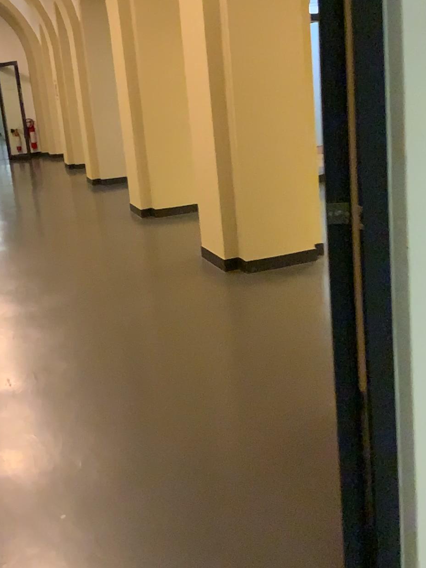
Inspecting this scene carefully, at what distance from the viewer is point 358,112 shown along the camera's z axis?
1.57 metres

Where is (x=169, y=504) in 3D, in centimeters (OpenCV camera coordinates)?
(-15, 76, 257)

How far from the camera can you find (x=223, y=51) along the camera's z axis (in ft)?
16.0

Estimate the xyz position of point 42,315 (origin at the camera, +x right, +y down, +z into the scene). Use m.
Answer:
(-1.12, 0.21, 4.73)

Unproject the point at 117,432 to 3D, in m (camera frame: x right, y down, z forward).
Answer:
(-0.40, 0.63, 3.11)

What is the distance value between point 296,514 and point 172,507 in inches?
16.6

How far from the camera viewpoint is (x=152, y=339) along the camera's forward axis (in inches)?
165

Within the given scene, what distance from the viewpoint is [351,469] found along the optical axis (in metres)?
1.85

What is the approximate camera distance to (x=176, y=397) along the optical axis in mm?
3390

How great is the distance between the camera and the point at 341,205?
5.53 feet

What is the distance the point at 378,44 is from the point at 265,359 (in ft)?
7.92

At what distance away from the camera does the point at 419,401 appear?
173 centimetres

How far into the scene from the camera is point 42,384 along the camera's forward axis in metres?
3.66

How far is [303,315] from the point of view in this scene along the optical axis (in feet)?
14.3
